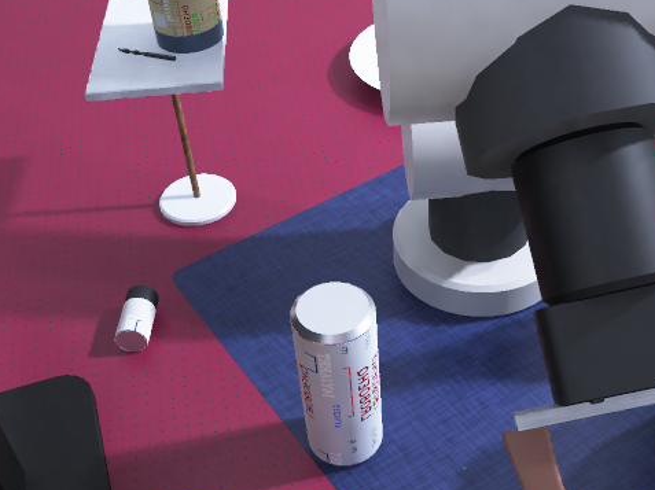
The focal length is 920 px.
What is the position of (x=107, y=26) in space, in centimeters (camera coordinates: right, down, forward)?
(-18.1, -18.0, 76.4)

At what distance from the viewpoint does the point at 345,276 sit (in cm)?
77.6

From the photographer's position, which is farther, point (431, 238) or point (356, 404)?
point (431, 238)

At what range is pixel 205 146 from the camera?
934 mm

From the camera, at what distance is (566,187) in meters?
0.311

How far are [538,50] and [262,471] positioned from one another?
418 millimetres

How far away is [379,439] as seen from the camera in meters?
0.636

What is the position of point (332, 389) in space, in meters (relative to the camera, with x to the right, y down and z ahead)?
(0.003, 0.091, 0.574)

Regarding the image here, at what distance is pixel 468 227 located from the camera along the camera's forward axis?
704 mm

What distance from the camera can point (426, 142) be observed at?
636mm

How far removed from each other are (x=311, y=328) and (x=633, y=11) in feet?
0.989

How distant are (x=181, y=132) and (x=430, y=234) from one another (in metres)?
0.237

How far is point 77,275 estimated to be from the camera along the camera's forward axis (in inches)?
31.61

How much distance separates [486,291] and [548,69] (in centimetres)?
42.0

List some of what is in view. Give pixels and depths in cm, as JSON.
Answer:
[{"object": "battery", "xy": [136, 319], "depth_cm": 72.2}, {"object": "can", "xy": [338, 371], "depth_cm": 56.3}]

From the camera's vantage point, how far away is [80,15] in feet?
3.817
